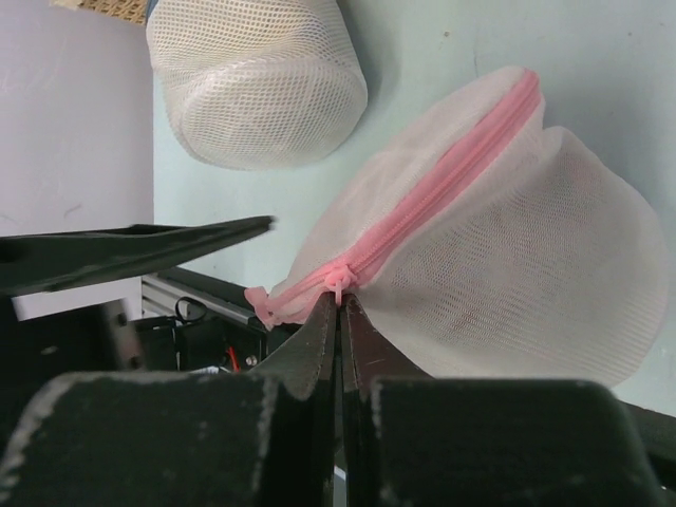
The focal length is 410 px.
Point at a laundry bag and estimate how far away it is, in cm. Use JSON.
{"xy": [261, 78], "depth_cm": 28.3}
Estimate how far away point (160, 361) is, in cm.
47.5
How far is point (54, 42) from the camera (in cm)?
63.5
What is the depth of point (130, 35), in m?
0.707
